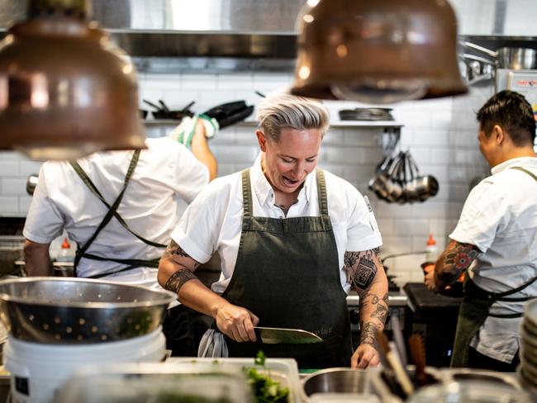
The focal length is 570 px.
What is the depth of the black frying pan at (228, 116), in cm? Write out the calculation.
Endpoints: (202, 114), (254, 107)
Actual size ≈ 40.2 cm
Size in the image = √((254 - 202)² + (114 - 107)²) = 52 px
Depth = focal length · actual size / size in the image = 570 · 40.2 / 52 = 440.7 cm
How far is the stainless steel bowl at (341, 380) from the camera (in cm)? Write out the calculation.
Endpoints: (302, 387), (370, 383)
Actual size ≈ 18.9 cm
Size in the image = √((370 - 302)² + (387 - 383)²) = 68 px
Depth = focal length · actual size / size in the image = 570 · 18.9 / 68 = 158.4 cm
